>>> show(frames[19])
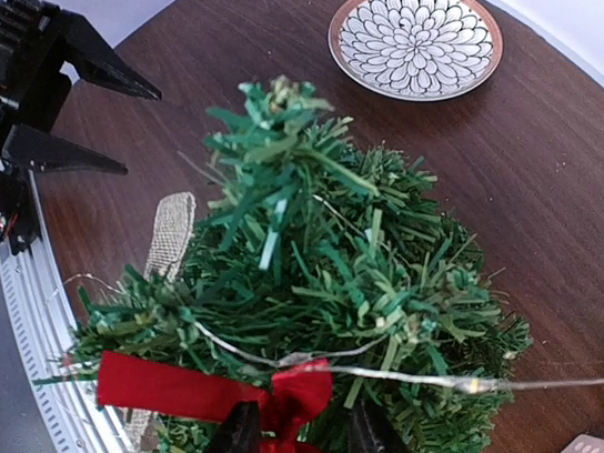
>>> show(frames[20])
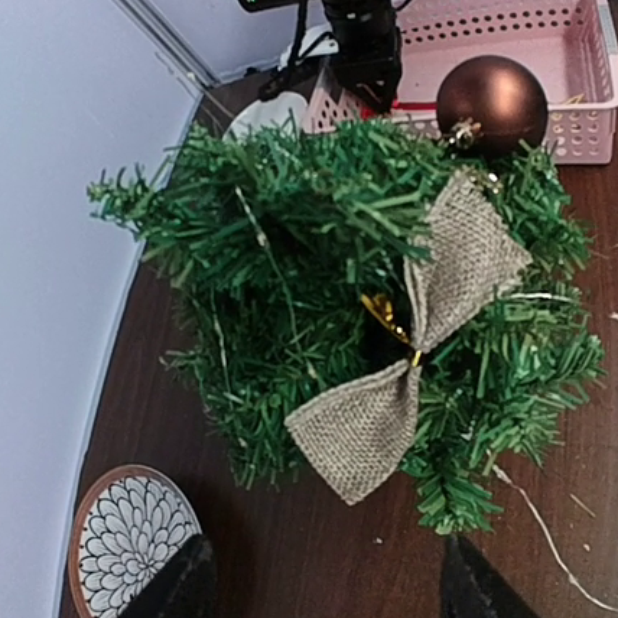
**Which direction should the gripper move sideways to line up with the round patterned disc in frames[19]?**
right

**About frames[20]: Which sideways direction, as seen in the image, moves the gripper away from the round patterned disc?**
right

